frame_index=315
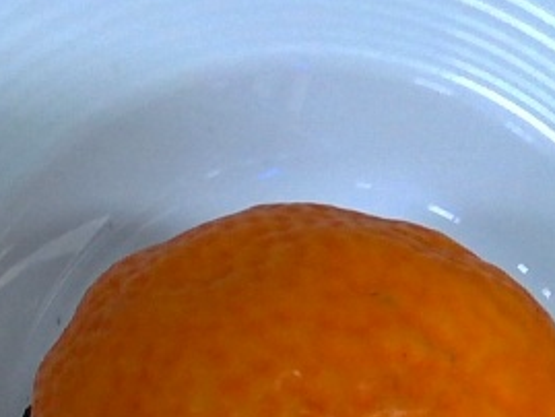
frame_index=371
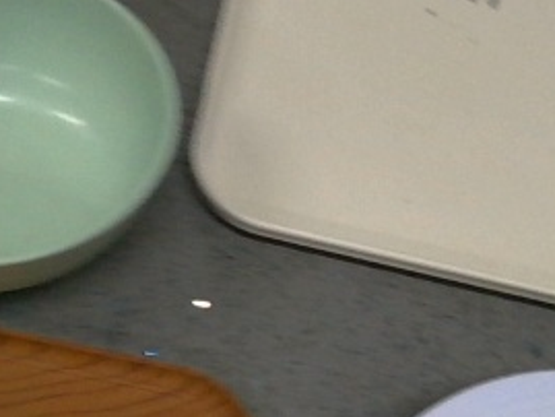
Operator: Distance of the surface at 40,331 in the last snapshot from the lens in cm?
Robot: Estimated at 29.3 cm.
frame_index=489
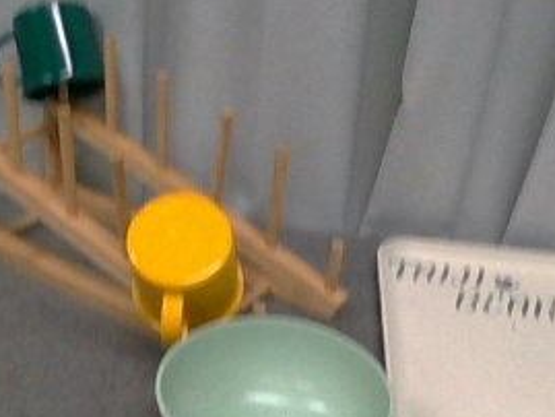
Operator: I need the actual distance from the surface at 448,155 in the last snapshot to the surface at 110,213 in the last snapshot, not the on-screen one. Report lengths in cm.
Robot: ~29.9 cm
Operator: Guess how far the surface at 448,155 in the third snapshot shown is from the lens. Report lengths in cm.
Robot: 72.0 cm.
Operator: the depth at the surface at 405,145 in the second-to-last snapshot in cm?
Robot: Its depth is about 39.5 cm.
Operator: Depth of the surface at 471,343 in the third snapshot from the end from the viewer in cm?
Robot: Its depth is about 7.8 cm.
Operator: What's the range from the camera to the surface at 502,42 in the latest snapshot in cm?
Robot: Around 68.7 cm.
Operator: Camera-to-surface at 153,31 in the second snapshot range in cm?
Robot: It's 39.7 cm away.
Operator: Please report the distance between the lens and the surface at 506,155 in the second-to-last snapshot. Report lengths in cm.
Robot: 40.8 cm or so.
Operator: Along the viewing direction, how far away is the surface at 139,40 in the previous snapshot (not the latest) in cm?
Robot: Its depth is about 31.4 cm.
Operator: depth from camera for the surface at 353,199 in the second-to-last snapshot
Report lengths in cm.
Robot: It's roughly 36.6 cm from the lens.
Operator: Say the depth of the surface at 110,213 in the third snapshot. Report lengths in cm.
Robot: That's 73.9 cm.
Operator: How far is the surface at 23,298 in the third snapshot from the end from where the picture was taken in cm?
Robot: About 13.9 cm.
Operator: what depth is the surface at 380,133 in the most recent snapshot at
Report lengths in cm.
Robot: The depth is 73.6 cm.
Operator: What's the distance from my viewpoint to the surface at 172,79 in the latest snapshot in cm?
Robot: Around 72.8 cm.
